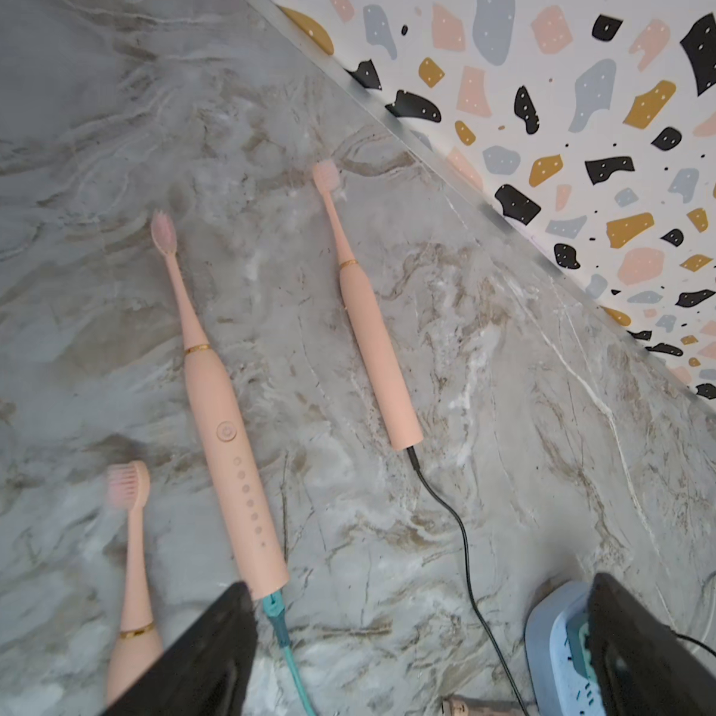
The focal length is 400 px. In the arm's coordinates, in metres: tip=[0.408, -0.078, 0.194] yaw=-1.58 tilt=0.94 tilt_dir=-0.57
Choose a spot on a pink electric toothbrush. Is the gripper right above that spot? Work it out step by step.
Pink electric toothbrush: pixel (213, 401)
Going straight down, the gripper lands at: (244, 543)
Error right in the picture ≈ -0.025 m
Error up in the picture ≈ 0.072 m
Picture right, in the arm's axes = (cos(yaw), sin(yaw)) = (cos(-1.58), sin(-1.58)) = (-0.009, -1.000)
Picture up, in the arm's axes = (-sin(yaw), cos(yaw)) = (1.000, -0.009)
Move = error right × picture right + error up × picture up = -0.025 × (-0.009, -1.000) + 0.072 × (1.000, -0.009) = (0.072, 0.024) m
New position = tip + move = (0.408, -0.078) + (0.072, 0.024) = (0.480, -0.054) m
Length of the move = √(0.072² + 0.024²) = 0.076 m
Lined up (within 0.02 m)? 0.076 ≥ 0.02, so no
